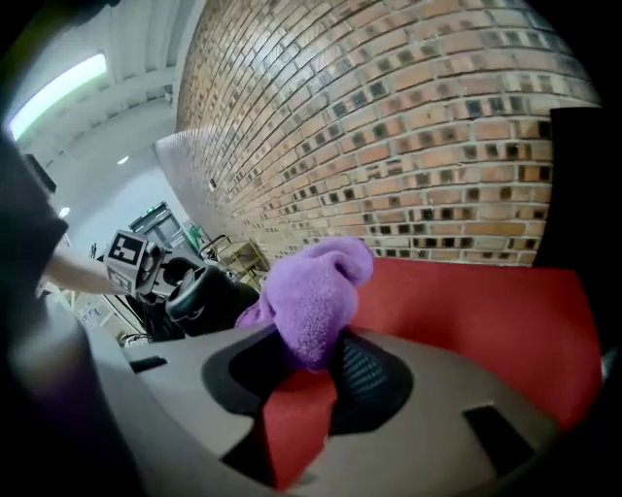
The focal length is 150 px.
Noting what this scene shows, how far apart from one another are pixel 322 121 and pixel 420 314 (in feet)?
2.102

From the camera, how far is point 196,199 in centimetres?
238.8

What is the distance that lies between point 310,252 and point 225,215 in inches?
78.78

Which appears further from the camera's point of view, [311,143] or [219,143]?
[219,143]

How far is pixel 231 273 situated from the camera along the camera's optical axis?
7.030 ft

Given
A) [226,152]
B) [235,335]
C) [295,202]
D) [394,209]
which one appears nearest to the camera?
[235,335]

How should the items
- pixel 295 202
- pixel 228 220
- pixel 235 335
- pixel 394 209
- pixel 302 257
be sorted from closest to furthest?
pixel 235 335
pixel 302 257
pixel 394 209
pixel 295 202
pixel 228 220

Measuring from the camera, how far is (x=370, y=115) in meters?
0.342

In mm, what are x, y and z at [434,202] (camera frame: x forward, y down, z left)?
(384, -146, -414)

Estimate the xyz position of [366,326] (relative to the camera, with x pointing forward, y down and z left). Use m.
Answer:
(0.239, 0.148, -0.106)

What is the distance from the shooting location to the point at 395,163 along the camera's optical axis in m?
0.396

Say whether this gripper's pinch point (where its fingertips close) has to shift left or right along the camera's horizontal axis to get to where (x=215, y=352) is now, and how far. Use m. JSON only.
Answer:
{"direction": "left", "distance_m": 0.031}

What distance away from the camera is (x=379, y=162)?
42.5cm

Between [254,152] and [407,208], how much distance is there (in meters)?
0.849

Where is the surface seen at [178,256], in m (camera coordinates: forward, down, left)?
(0.231, 0.020, 0.259)

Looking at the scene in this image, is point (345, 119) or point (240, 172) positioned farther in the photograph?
point (240, 172)

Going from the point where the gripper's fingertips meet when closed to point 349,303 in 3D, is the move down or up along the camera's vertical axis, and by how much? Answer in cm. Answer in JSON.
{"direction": "up", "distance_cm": 1.8}

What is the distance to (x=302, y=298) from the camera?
3.08 inches

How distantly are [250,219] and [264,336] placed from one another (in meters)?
1.412

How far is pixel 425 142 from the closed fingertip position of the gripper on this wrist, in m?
0.527

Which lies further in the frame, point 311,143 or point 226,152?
point 226,152

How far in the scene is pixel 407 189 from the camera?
0.422 m

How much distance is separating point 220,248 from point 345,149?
2.293 meters

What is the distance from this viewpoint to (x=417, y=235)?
492mm

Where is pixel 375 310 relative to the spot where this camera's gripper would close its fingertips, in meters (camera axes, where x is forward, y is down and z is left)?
(0.154, 0.073, -0.137)

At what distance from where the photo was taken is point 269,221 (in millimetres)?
1134

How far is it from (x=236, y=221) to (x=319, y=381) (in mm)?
1748
